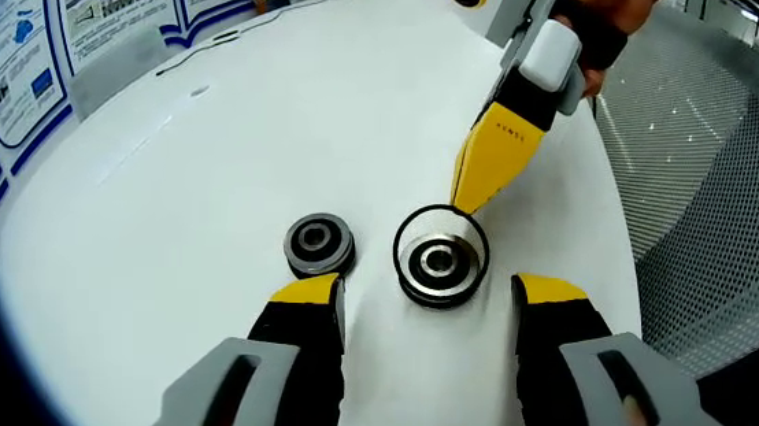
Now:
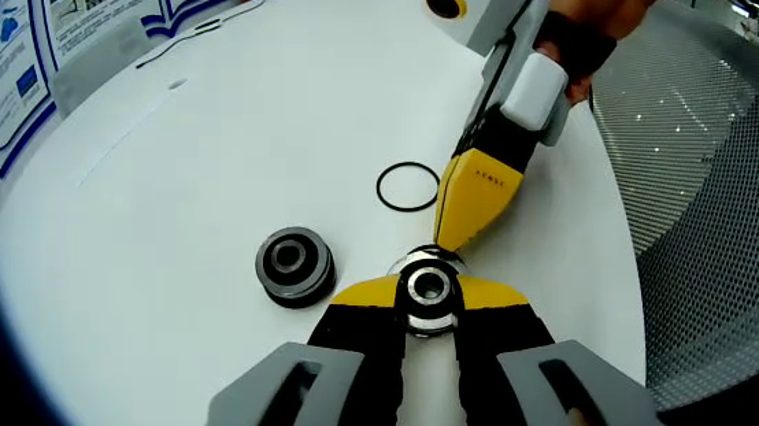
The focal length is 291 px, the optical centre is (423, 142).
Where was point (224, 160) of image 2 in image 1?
[249, 157]
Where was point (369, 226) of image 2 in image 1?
[389, 213]
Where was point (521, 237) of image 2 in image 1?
[529, 223]
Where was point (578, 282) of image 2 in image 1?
[584, 264]
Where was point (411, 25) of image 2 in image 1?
[426, 35]
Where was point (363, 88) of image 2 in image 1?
[382, 93]
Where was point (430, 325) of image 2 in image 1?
[445, 295]
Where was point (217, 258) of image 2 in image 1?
[242, 243]
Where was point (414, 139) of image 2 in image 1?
[430, 137]
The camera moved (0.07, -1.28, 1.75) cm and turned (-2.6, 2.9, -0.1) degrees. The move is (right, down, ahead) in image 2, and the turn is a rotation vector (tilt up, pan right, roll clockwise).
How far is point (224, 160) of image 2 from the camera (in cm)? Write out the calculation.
Match in image 1: (249, 157)
Lens distortion: too large to triangulate
Depth ≈ 21.1 cm
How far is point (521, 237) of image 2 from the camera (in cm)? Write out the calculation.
Match in image 1: (529, 223)
Lens distortion: too large to triangulate
Depth ≈ 16.0 cm
